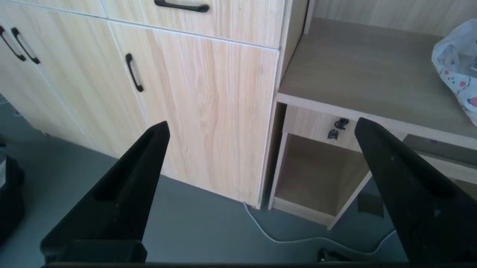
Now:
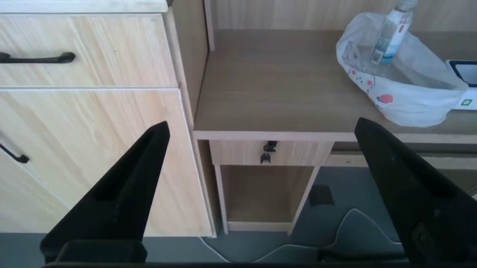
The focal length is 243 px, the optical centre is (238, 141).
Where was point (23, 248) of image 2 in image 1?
[108, 168]
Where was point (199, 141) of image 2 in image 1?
[278, 103]
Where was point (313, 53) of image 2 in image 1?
[405, 53]
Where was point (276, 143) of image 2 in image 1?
[347, 121]
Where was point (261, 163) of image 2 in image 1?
[327, 139]
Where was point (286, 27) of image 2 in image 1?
[383, 24]
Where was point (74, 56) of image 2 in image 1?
[208, 8]
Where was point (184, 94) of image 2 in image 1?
[280, 58]
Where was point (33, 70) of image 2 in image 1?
[175, 15]
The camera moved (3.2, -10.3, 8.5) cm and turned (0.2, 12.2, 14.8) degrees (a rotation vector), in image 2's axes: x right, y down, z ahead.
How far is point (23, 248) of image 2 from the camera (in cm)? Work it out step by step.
Match in image 1: (108, 168)
Lens distortion: small
Corrected for the turn = (108, 168) rotated by (-0.2, -12.2, -14.8) degrees = (46, 218)
Parallax in y = 218 - 248 = -30 px
Pixels from centre = 218 - 141 = 77 px
Depth = (focal length * move down - pixels from centre * move ahead) / parallax = (243 * (-10.3) - 77 * 8.5) / (-30) = (-2502.9 - 654.5) / (-30) = -3157.4 / (-30) = 105.2 cm
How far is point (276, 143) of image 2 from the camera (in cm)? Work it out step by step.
Match in image 1: (347, 121)
Lens distortion: small
Corrected for the turn = (347, 121) rotated by (-0.2, -12.2, -14.8) degrees = (282, 104)
Parallax in y = 104 - 143 = -39 px
Pixels from centre = 104 - 141 = -37 px
Depth = (focal length * move down - pixels from centre * move ahead) / parallax = (243 * (-10.3) - (-37) * 8.5) / (-39) = (-2502.9 - (-314.5)) / (-39) = -2188.4 / (-39) = 56.1 cm
